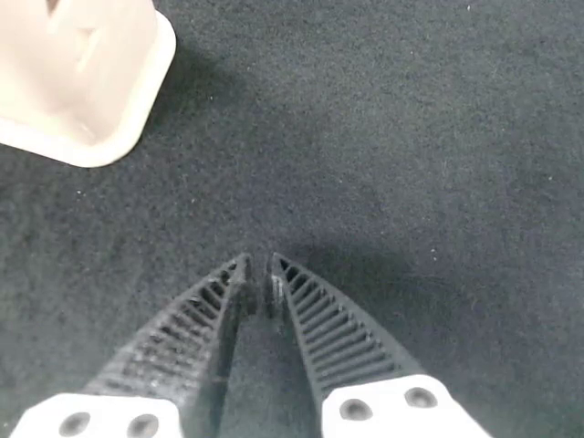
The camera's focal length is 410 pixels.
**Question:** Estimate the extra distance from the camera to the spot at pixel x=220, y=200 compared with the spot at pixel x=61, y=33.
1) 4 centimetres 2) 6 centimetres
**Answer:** 1) 4 centimetres

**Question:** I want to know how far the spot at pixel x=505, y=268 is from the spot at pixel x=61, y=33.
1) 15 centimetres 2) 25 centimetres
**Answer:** 1) 15 centimetres

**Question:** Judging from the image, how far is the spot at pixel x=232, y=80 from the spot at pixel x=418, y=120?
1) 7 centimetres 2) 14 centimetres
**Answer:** 1) 7 centimetres

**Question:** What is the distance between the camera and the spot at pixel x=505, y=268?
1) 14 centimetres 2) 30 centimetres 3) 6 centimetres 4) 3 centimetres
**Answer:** 1) 14 centimetres

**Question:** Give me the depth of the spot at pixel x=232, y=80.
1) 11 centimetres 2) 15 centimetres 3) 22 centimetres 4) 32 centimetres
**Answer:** 2) 15 centimetres

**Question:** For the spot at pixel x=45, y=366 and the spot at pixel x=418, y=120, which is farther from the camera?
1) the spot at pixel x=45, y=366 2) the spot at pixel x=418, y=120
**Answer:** 2) the spot at pixel x=418, y=120

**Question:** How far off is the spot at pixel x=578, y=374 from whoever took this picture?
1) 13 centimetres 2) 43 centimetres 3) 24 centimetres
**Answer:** 1) 13 centimetres

